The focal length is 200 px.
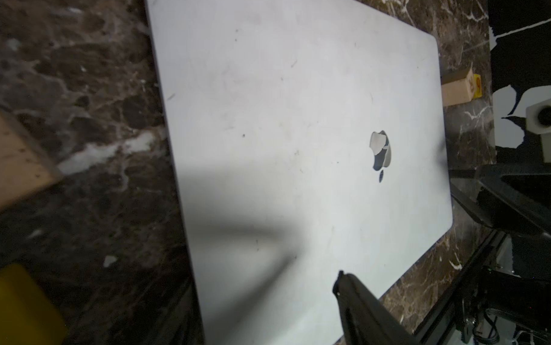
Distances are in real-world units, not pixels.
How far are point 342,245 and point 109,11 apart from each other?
0.164 m

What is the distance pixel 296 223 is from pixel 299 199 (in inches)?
0.50

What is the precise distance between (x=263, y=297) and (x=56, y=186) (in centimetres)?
9.8

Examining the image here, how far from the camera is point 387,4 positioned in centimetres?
19.3

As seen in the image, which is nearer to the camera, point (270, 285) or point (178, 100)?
point (178, 100)

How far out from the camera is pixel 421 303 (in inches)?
9.58

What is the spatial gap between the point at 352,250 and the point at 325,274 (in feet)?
0.093

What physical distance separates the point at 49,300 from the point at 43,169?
4.3 centimetres

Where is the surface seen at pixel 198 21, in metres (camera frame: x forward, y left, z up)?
(0.085, 0.033, 0.061)

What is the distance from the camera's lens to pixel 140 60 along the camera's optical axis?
81mm

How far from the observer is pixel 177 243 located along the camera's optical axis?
91 millimetres

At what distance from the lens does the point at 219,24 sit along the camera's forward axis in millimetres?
88

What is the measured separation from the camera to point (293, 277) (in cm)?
11.8

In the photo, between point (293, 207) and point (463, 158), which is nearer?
point (293, 207)

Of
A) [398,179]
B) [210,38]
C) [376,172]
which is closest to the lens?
[210,38]

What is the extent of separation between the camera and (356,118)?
0.471ft

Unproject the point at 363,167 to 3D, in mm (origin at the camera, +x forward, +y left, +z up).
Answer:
(151, -63, 4)

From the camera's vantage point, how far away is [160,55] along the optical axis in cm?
7.9

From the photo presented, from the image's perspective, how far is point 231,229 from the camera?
0.095 metres

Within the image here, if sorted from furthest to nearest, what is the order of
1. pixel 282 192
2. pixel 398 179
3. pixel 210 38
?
pixel 398 179 → pixel 282 192 → pixel 210 38

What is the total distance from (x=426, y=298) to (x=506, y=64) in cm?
57.9

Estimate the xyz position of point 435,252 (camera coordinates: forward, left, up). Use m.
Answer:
(0.264, -0.200, -0.093)

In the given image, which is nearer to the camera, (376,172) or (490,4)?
(376,172)
